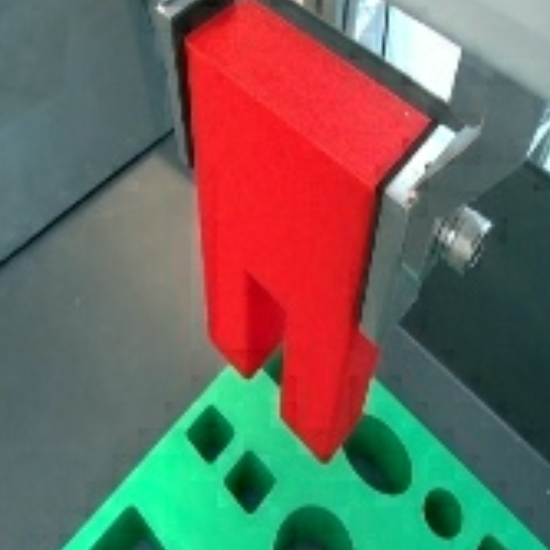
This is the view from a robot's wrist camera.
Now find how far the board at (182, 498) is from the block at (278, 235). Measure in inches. About 9.4in, straight-line.
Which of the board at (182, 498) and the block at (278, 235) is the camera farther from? The board lies farther out.
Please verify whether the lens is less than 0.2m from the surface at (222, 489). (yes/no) No
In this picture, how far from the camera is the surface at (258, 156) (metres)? I'd say 0.131m.
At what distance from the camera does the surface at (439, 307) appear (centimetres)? Maybe 43.8cm.
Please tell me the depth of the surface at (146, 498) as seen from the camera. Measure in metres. Maybe 0.334m.
